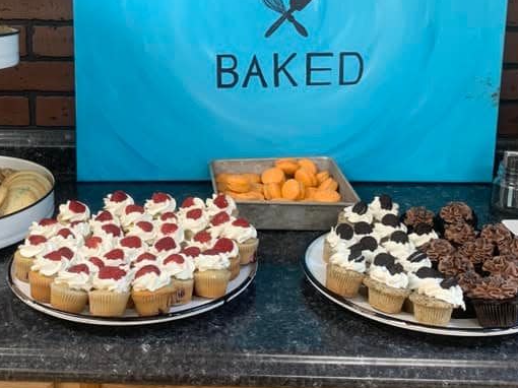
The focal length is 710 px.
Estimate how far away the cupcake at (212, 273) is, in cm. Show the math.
Endpoints: (212, 247), (212, 299)
Real span ≈ 7.9 cm
Apparent span = 299 - 247 = 52 px
Distance = focal length × real span / apparent span = 710 × 7.9 / 52 = 107.9 cm
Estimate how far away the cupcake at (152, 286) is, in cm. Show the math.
Endpoints: (152, 263), (152, 316)
Real span ≈ 7.7 cm
Apparent span = 316 - 263 = 53 px
Distance = focal length × real span / apparent span = 710 × 7.7 / 53 = 103.2 cm
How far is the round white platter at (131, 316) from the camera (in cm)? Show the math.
Endpoints: (9, 288), (253, 282)
Real span ≈ 36.1 cm
Apparent span = √((253 - 9)² + (288 - 282)²) = 244 px
Distance = focal length × real span / apparent span = 710 × 36.1 / 244 = 105.0 cm
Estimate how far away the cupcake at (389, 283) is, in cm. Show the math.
Endpoints: (387, 252), (387, 314)
Real span ≈ 9.1 cm
Apparent span = 314 - 252 = 62 px
Distance = focal length × real span / apparent span = 710 × 9.1 / 62 = 104.2 cm
